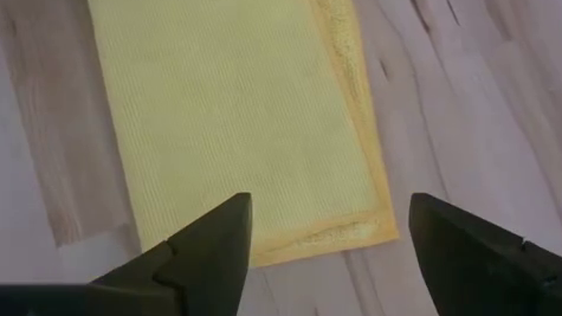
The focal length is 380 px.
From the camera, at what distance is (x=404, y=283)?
225mm

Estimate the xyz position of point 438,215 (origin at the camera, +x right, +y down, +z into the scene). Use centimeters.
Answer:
(3.6, 1.3, 8.7)

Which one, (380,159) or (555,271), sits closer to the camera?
(555,271)

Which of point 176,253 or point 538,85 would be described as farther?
point 538,85

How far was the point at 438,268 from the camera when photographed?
88 millimetres

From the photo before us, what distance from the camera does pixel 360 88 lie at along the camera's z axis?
234 mm

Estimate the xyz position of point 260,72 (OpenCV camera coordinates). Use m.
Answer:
(-0.012, -0.053, 0.236)

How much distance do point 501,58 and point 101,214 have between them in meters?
0.263

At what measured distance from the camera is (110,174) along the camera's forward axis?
0.762ft

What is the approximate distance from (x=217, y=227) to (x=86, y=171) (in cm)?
18.2

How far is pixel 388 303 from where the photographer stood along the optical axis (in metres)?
0.224

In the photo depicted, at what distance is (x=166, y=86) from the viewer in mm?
236

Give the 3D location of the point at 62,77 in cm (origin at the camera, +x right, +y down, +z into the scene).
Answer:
(-13.4, -4.9, 23.7)

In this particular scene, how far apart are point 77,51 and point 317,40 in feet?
0.489

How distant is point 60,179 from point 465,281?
229mm

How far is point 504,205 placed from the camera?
22.7cm

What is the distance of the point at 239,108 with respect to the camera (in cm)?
23.5

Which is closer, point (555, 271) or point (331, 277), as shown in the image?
point (555, 271)

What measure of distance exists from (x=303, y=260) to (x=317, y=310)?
2.9 cm

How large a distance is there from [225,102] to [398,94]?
4.19 inches

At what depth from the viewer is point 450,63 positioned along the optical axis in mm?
235
